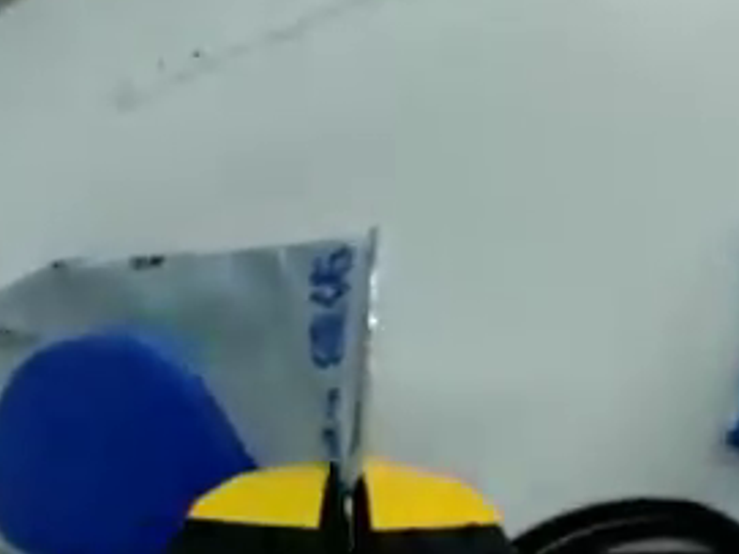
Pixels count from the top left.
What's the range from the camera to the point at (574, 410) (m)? 0.170 m
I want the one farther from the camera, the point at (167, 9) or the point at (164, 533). the point at (167, 9)
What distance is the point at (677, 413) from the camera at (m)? 0.156 m
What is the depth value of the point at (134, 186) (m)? 0.313 m
